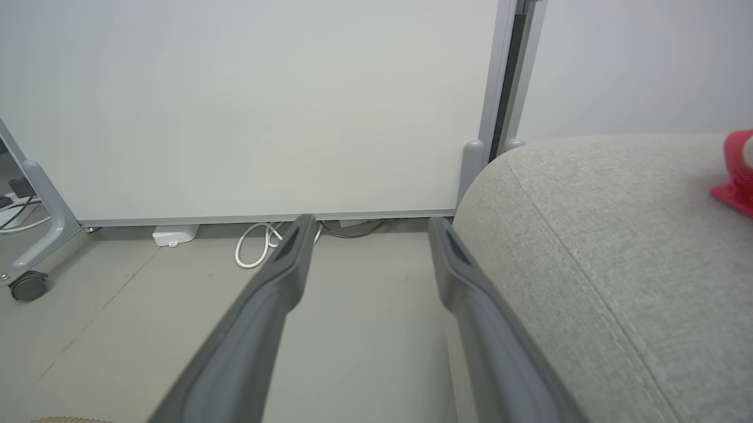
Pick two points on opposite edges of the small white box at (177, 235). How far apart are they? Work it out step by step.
Physical size ≈ 9.8 cm
Edges: (153, 236), (195, 235)
Size in the image = sqrt((195 - 153)^2 + (236 - 235)^2) = 42 px
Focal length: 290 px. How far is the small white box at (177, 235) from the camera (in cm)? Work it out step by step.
Depth = focal length * physical size / size in the image = 290 * 9.8 / 42 = 67.7 cm
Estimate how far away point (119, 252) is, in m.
0.70
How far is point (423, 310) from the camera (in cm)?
53.2
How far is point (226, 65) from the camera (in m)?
0.49
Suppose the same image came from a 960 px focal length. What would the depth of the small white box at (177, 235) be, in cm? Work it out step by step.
Depth = focal length * physical size / size in the image = 960 * 9.8 / 42 = 224.0 cm
